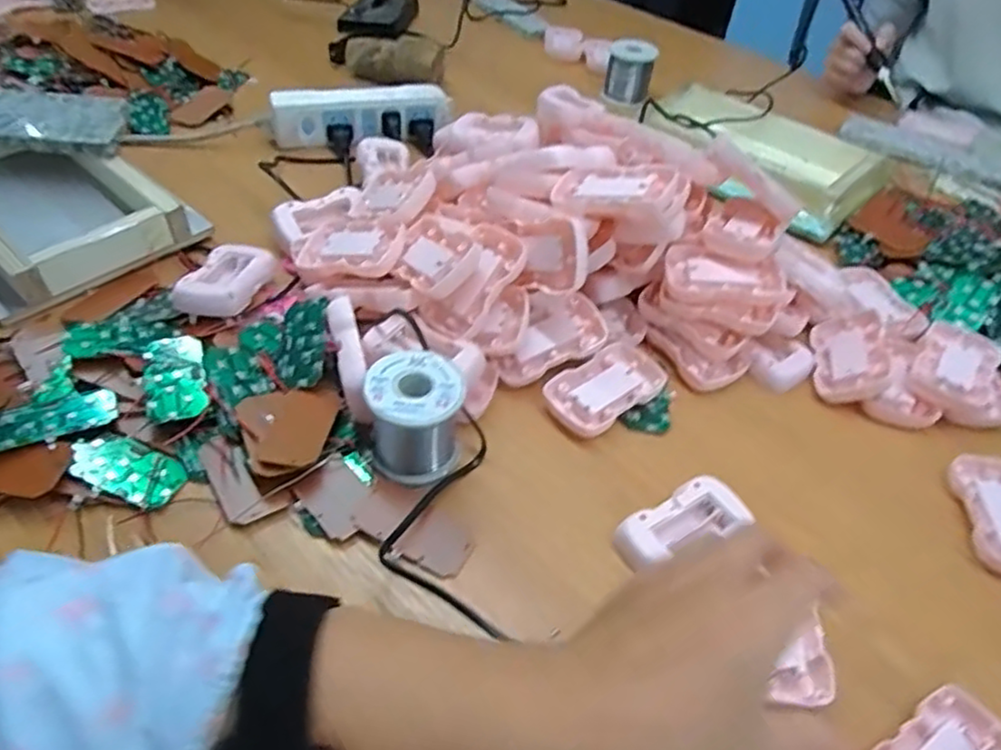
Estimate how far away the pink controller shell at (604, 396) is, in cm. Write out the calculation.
Endpoints: (556, 419), (649, 356)
Real size: about 8.5 cm
Apparent size = sqrt((649 - 556)^2 + (419 - 356)^2) = 112 px
Focal length: about 670 px
Distance = focal length * real size / apparent size = 670 * 8.5 / 112 = 50.8 cm
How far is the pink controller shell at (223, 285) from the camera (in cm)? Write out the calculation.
Endpoints: (189, 315), (263, 248)
Real size: about 7.8 cm
Apparent size = sqrt((263 - 189)^2 + (315 - 248)^2) = 100 px
Distance = focal length * real size / apparent size = 670 * 7.8 / 100 = 52.3 cm
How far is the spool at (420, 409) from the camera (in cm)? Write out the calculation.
Endpoints: (414, 350), (414, 486)
Real size: about 8.8 cm
Apparent size = 486 - 350 = 136 px
Distance = focal length * real size / apparent size = 670 * 8.8 / 136 = 43.4 cm
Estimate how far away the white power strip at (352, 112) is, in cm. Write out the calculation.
Endpoints: (270, 120), (451, 112)
Real size: about 19.7 cm
Apparent size = sqrt((451 - 270)^2 + (120 - 112)^2) = 181 px
Distance = focal length * real size / apparent size = 670 * 19.7 / 181 = 72.9 cm
